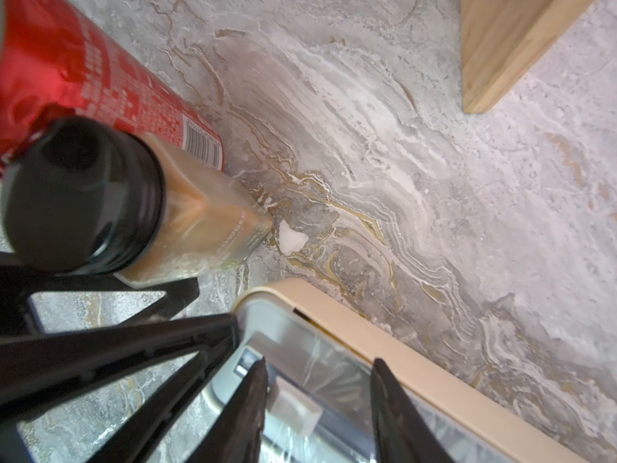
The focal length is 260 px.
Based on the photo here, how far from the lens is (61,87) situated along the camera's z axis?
8.0 centimetres

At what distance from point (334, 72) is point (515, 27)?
9.8 cm

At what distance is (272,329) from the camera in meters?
0.10

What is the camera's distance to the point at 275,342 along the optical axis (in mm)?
104

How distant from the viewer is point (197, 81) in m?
0.19

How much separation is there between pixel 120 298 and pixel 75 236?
0.14 m

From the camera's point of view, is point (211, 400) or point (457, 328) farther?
point (457, 328)

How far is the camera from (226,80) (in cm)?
18.6

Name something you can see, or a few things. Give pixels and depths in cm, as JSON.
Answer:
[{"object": "black-capped bottle", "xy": [81, 191], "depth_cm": 7.2}, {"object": "plastic wrap", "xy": [339, 381], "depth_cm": 10.0}, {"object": "red can", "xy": [77, 72], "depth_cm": 8.3}]

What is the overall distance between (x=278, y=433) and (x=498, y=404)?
0.12 meters

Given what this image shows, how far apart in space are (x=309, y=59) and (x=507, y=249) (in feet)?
0.55

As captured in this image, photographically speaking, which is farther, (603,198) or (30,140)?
(603,198)

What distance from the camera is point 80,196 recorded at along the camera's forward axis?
0.236ft

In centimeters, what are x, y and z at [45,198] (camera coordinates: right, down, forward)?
(-7.2, -0.9, 7.3)

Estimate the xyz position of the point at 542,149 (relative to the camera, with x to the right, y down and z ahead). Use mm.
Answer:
(137, -45, 146)

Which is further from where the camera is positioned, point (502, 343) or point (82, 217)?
point (502, 343)

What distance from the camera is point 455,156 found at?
15.5 cm

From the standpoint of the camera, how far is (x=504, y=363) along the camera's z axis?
0.469 ft
